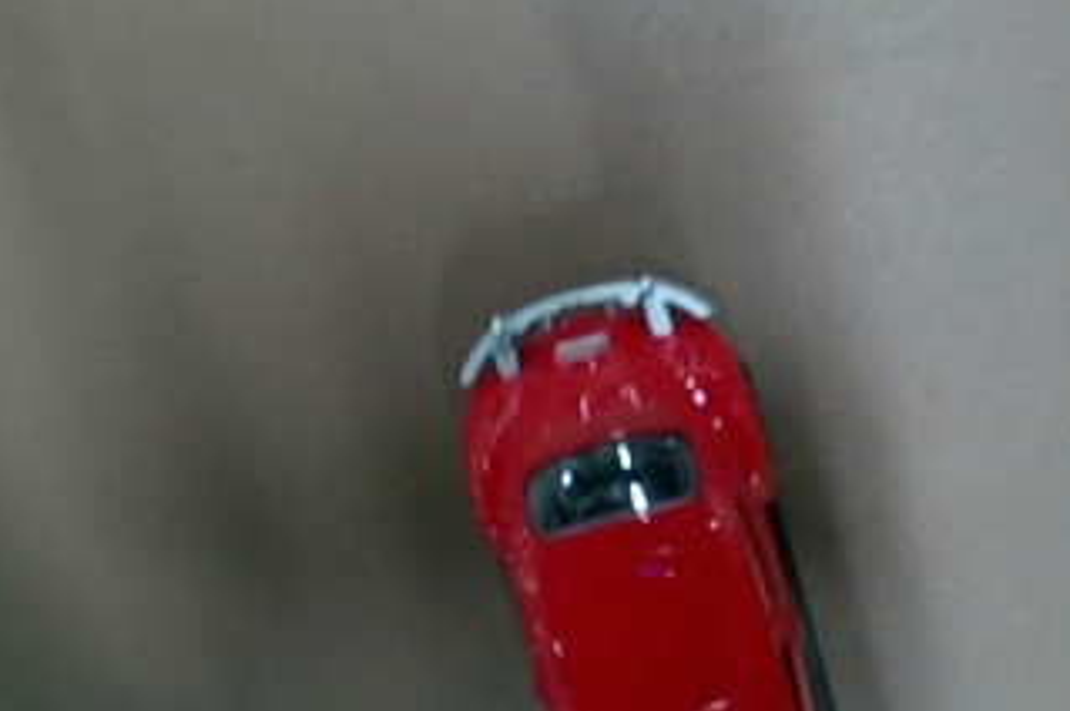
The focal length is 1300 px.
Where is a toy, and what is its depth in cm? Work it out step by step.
Pixel: (618, 457)
Edges: (535, 668), (801, 596)
Apparent span = √((801 - 535)² + (668 - 596)²) = 276 px
Real span ≈ 3.9 cm
Distance from the camera = focal length · real span / apparent span = 1300 · 3.9 / 276 = 18.4 cm
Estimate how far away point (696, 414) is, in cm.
17.8
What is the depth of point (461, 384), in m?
0.21
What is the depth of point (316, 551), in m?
0.22
